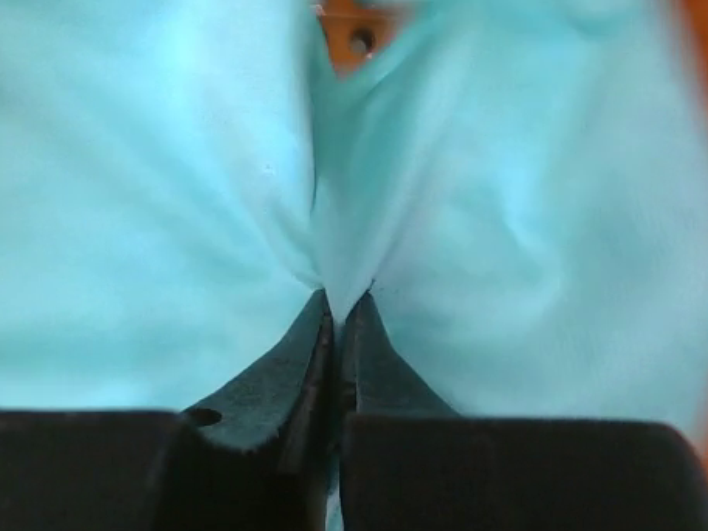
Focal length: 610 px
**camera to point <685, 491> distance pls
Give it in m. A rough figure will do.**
0.03 m

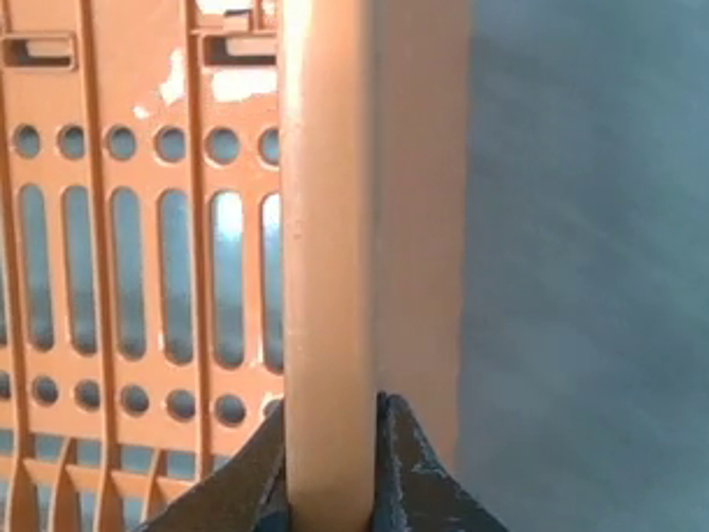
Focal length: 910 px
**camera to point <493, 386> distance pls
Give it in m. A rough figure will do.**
0.28 m

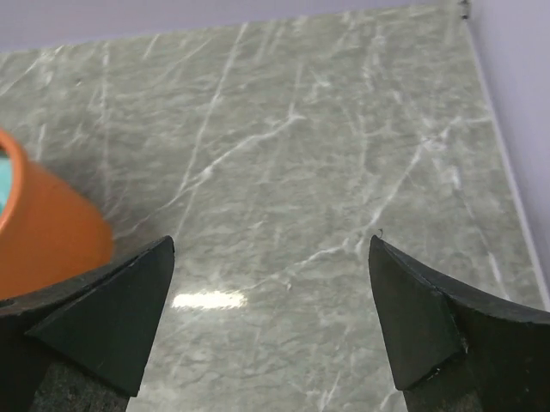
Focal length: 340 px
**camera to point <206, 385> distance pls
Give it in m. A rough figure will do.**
0.35 m

